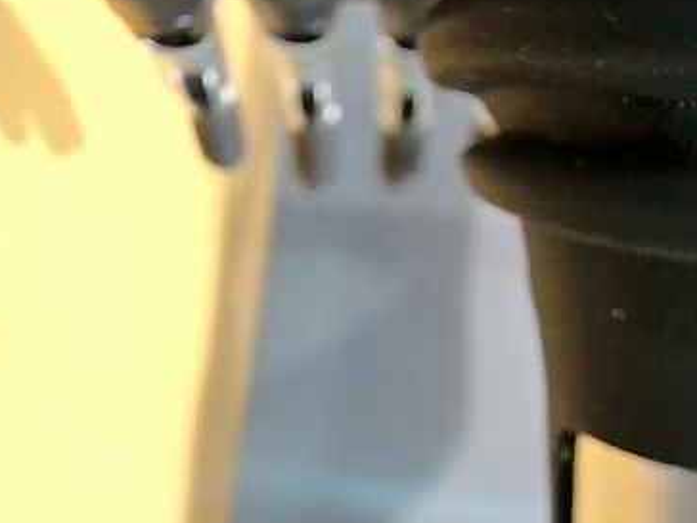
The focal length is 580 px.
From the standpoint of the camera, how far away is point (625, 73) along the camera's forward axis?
51mm

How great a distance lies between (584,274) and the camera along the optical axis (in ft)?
0.198

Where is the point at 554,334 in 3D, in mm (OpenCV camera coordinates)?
(23, 8, 65)

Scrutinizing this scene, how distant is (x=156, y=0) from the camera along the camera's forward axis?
0.105m

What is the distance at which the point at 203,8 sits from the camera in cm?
11.5

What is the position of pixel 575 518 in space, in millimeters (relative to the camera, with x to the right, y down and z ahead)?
(27, 30, 68)

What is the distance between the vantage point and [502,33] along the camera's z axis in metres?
0.058

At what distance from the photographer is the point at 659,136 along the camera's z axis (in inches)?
2.15

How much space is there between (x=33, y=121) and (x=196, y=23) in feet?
0.319

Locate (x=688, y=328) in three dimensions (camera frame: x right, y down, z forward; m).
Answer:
(0.032, 0.006, 0.055)

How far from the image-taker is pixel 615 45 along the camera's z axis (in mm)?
51

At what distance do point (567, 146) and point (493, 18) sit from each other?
1.4cm

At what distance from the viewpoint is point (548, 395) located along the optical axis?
6.9 cm

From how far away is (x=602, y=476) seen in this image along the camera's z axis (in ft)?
0.211
